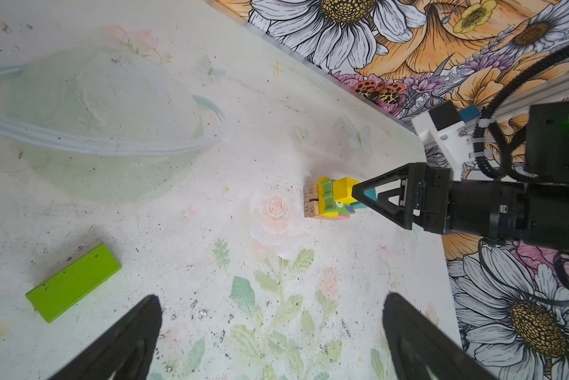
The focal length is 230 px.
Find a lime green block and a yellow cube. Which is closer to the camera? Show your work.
Lime green block: pixel (67, 286), depth ~ 20.0 cm
Yellow cube: pixel (344, 184), depth ~ 35.0 cm
Depths: 20.0 < 35.0
Closer to the camera: lime green block
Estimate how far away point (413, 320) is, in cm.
7.8
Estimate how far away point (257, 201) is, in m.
0.36
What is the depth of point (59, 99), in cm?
25.6
